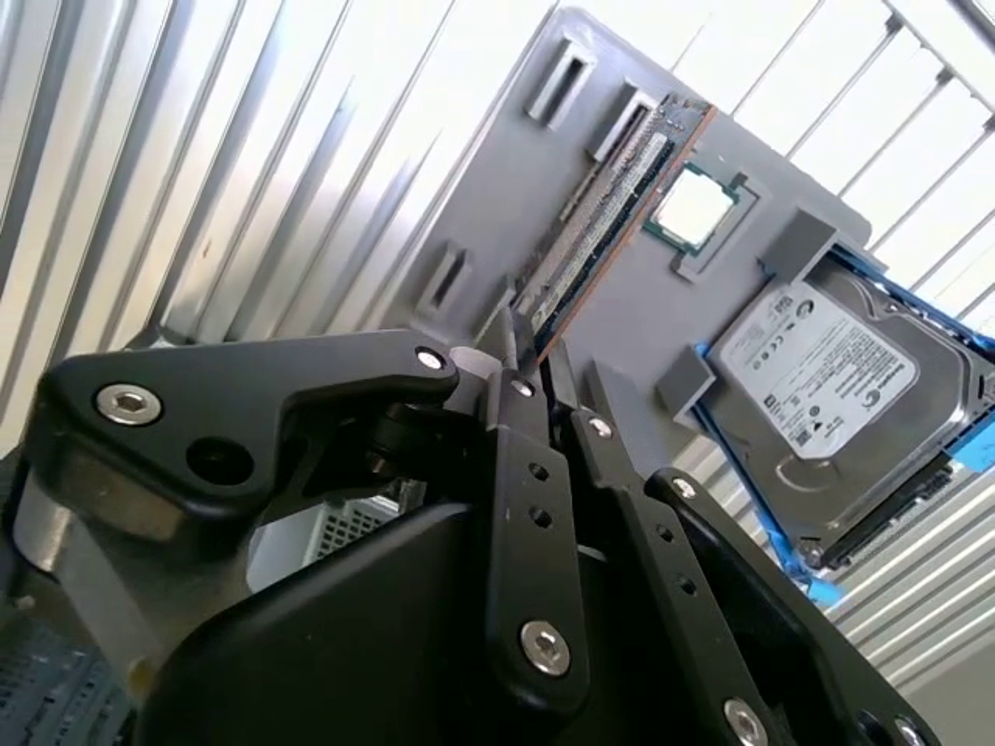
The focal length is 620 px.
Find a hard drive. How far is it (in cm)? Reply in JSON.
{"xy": [844, 397], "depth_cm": 26.1}
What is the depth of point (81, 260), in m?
0.328
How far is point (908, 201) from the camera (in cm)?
33.0
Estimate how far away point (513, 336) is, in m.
0.141
